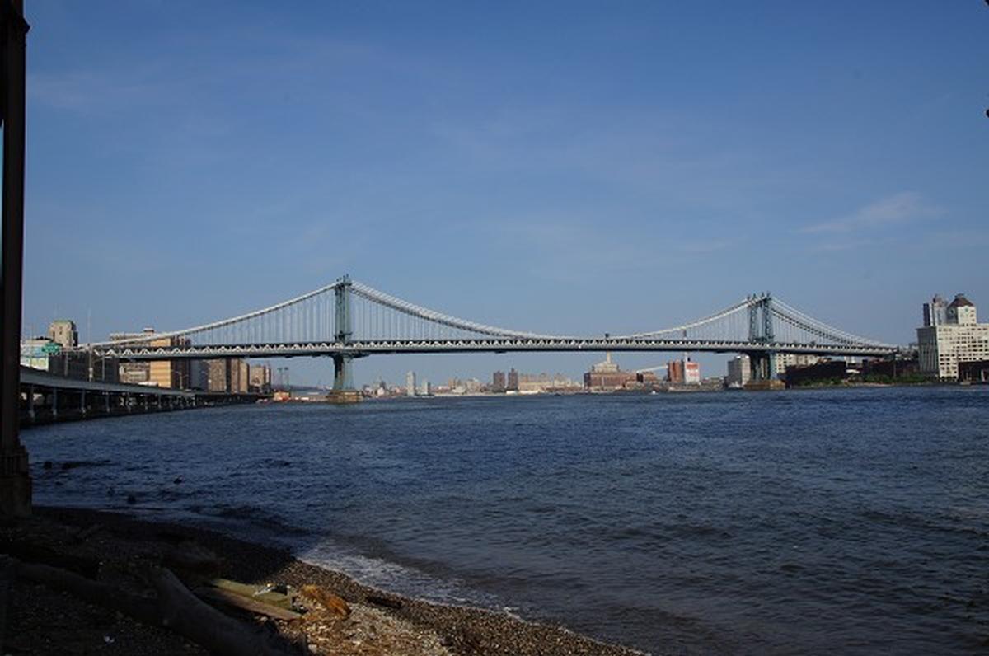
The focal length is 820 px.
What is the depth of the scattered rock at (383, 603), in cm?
922.7
